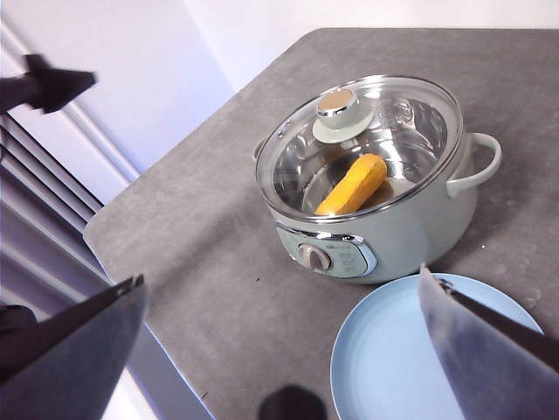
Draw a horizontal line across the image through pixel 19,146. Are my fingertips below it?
Yes.
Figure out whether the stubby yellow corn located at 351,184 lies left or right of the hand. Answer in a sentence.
Aligning the TCP with the stubby yellow corn located at 351,184 requires a shift to the right.
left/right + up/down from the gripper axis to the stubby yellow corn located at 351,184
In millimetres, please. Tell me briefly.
You'd move 81 mm right and 74 mm down.
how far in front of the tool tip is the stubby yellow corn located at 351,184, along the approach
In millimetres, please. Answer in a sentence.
The stubby yellow corn located at 351,184 lies ahead of the gripper tips, along the gripper axis, by 345 mm.
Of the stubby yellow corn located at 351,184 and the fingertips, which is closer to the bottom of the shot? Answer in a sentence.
The fingertips are nearer the bottom of the shot than the stubby yellow corn located at 351,184.
